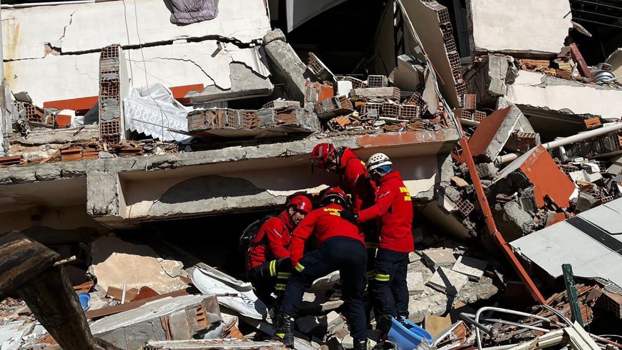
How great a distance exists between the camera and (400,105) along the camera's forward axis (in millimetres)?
7152

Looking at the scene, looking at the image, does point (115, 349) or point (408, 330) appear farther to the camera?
point (408, 330)

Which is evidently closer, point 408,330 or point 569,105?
point 408,330

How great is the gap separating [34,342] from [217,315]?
1.79 meters

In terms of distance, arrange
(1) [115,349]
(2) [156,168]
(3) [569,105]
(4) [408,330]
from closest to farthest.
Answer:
(1) [115,349] → (4) [408,330] → (2) [156,168] → (3) [569,105]

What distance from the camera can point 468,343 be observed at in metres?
5.34

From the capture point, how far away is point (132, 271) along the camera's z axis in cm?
703

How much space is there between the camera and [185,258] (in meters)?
7.26

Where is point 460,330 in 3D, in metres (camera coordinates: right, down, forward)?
(1.49, 1.56, 5.55)

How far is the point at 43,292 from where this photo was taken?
8.18ft

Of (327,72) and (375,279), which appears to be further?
(327,72)

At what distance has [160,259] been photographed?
7.16 metres

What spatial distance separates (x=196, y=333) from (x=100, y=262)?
7.02 ft

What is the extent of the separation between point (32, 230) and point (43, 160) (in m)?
1.62

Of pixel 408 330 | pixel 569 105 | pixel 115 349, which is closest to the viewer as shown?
pixel 115 349

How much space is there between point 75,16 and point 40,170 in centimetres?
310

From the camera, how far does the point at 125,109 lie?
713 centimetres

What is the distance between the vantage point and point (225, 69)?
8335 mm

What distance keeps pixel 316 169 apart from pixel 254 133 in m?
0.95

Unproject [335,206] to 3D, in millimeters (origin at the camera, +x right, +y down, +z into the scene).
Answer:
(268, 342, 5957)

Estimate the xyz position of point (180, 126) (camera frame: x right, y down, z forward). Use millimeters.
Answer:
(-1723, -637, 7307)

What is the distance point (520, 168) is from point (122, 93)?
204 inches

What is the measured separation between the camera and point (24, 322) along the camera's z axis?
6126 millimetres
